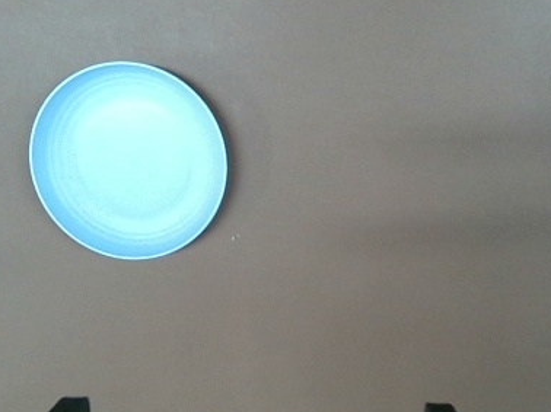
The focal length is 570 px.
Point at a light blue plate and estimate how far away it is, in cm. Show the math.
Location: (129, 153)
Edges: (29, 160), (226, 160)
Apparent size = 226 - 29 = 197 px
Physical size: about 20.1 cm
Depth = focal length * physical size / apparent size = 570 * 20.1 / 197 = 58.2 cm
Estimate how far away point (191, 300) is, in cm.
62.2
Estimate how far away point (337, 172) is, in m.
0.585
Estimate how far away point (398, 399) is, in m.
0.643
